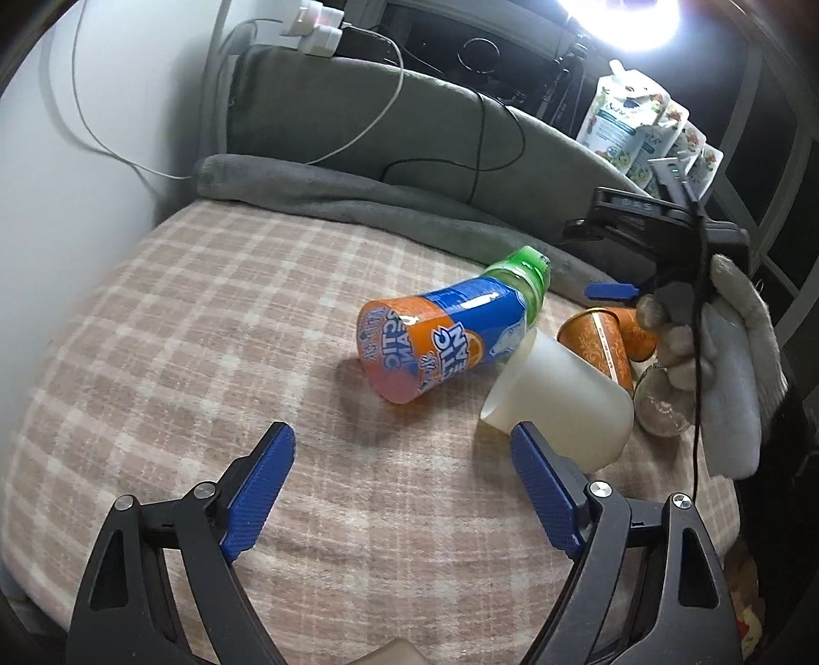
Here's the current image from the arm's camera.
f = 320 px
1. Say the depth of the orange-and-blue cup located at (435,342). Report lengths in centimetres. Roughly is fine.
18 centimeters
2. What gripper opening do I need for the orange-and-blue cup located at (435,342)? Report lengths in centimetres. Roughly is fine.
5 centimeters
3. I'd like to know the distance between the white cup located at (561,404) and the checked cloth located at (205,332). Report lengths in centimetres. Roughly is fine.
25 centimeters
